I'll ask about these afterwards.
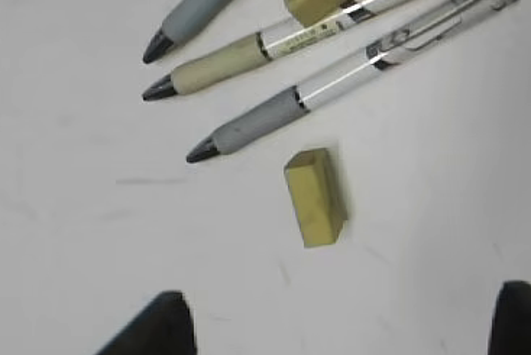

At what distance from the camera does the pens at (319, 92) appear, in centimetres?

25.9 centimetres

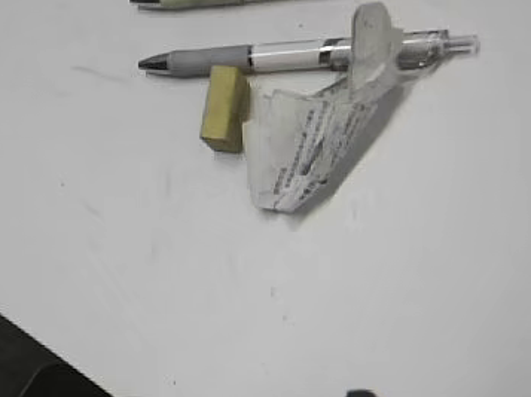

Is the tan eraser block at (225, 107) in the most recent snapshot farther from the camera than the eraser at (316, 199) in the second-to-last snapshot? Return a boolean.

true

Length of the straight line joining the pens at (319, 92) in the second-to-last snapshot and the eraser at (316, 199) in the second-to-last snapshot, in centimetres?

3.9 centimetres

